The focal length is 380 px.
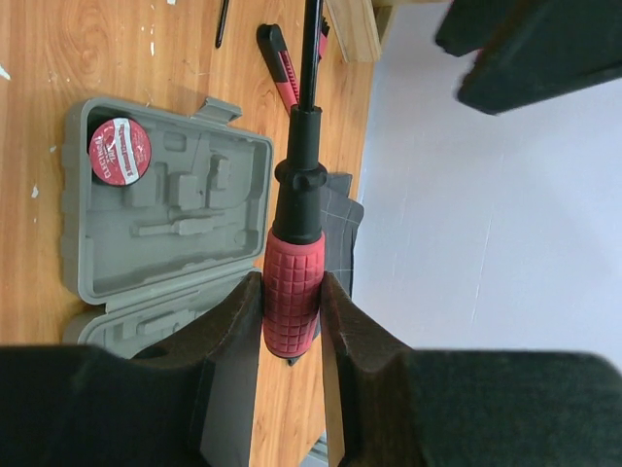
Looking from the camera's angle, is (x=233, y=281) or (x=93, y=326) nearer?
(x=93, y=326)

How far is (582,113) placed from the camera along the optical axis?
1.852ft

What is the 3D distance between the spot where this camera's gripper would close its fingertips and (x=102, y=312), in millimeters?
155

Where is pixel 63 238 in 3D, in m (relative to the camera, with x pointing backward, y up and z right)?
(-0.219, -0.005, -0.143)

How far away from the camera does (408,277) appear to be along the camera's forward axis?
701 mm

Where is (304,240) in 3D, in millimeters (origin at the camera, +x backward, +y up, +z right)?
(-122, -3, -1)

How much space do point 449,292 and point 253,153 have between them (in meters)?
0.462

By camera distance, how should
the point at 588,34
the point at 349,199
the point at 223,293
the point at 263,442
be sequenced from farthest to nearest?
the point at 349,199, the point at 263,442, the point at 223,293, the point at 588,34

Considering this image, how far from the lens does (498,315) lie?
63.9cm

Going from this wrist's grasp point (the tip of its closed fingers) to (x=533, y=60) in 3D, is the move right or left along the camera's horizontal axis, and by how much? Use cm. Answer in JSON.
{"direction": "right", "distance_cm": 5.9}

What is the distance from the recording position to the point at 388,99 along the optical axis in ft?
2.275

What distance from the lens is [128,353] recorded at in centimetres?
27.5

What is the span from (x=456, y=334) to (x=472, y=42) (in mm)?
628

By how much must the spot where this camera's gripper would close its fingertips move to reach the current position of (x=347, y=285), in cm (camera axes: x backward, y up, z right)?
(-52.0, -7.7, 7.6)

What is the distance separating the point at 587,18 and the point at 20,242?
25.6cm

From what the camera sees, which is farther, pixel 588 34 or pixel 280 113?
pixel 280 113

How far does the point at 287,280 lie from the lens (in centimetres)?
12.8

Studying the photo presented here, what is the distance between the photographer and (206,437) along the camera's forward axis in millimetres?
65

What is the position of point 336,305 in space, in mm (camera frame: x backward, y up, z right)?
(-106, -21, 8)

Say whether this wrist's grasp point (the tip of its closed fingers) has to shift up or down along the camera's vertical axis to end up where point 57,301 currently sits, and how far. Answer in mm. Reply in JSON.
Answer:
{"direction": "down", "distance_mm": 23}

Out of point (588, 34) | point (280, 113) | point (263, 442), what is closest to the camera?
point (588, 34)

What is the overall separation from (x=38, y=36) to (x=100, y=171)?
74mm

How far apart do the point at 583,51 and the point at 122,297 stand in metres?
0.258

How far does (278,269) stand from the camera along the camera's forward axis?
0.417 feet

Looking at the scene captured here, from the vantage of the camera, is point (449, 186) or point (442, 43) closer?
point (442, 43)

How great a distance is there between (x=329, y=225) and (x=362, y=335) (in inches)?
19.27

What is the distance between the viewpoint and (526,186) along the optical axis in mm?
606
